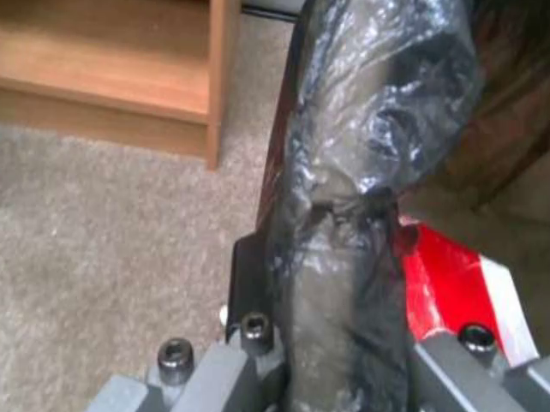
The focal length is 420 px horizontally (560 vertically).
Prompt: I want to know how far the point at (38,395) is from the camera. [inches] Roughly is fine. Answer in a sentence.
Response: The point at (38,395) appears at a camera distance of 15 in.

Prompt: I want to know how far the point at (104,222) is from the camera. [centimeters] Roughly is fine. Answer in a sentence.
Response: The distance from the camera to the point at (104,222) is 49 cm.

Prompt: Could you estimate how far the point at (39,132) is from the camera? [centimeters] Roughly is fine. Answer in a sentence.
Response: Measured from the camera, the point at (39,132) is 55 cm away.

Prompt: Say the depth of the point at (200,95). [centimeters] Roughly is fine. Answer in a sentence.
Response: The range from the camera to the point at (200,95) is 53 cm.

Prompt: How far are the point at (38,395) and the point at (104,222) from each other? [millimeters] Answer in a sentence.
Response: The distance of the point at (38,395) from the point at (104,222) is about 161 mm.

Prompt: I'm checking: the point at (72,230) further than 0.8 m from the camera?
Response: No

